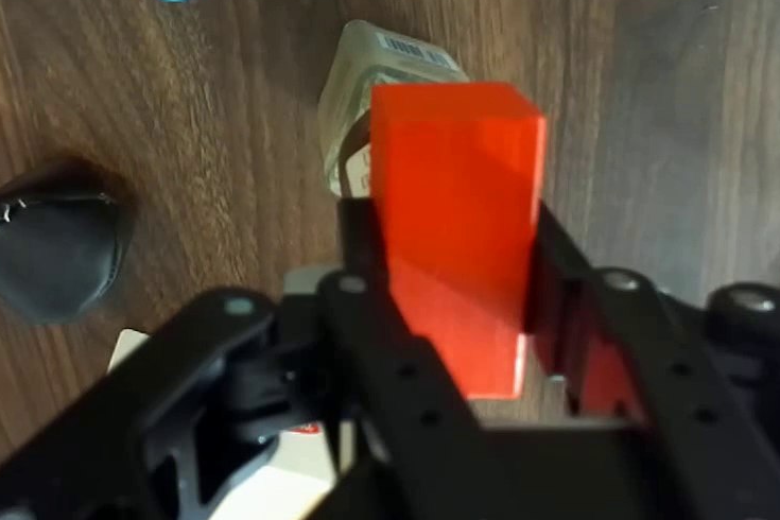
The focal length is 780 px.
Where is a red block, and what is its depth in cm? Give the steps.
Position in the image: (457, 132)
Edge pixels: (385, 240), (534, 240)
Size in pixels = 534 - 385 = 149 px
True size: about 2.8 cm
Depth = focal length * true size / size in pixels = 780 * 2.8 / 149 = 14.7 cm
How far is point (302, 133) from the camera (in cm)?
31.8
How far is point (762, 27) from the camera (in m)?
0.31
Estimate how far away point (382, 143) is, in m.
0.15
